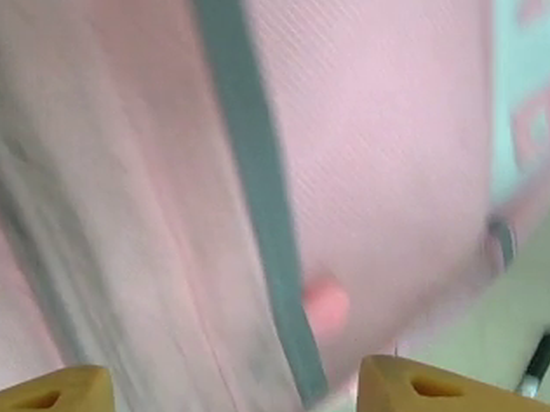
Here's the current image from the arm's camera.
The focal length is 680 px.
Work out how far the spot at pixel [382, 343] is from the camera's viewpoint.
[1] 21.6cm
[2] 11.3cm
[1] 21.6cm
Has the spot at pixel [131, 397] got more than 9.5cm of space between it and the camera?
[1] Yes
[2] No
[1] Yes
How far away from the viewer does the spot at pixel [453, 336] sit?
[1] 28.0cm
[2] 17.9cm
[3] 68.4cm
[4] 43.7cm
[4] 43.7cm
